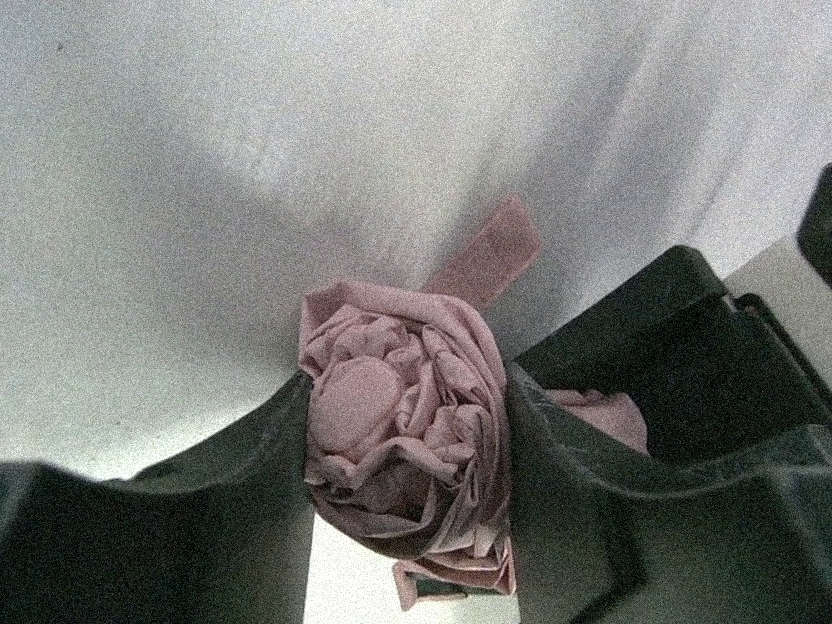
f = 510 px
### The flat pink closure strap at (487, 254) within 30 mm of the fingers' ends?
Nope.

